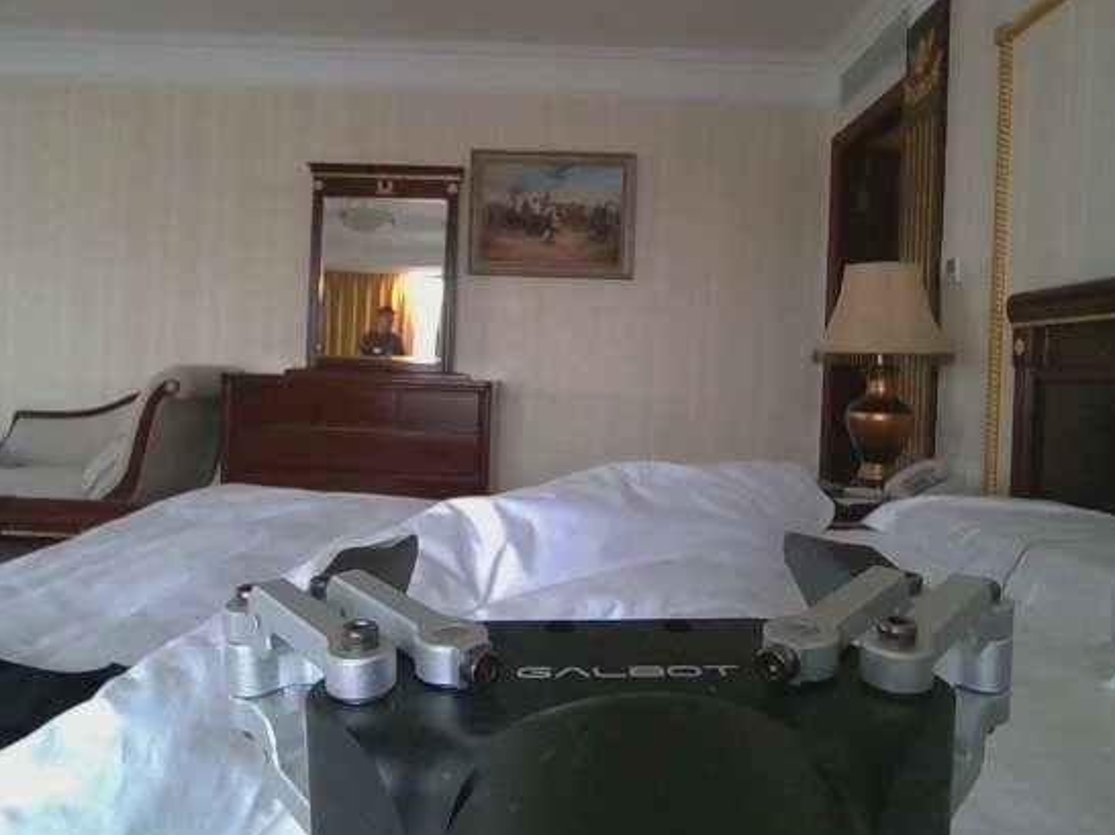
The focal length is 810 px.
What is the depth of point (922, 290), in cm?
256.1
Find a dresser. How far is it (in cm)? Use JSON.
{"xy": [307, 427], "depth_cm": 343.9}
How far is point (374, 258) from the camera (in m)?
3.86
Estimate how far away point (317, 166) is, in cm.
378.7
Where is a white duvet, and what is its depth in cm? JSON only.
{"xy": [625, 539], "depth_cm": 85.1}
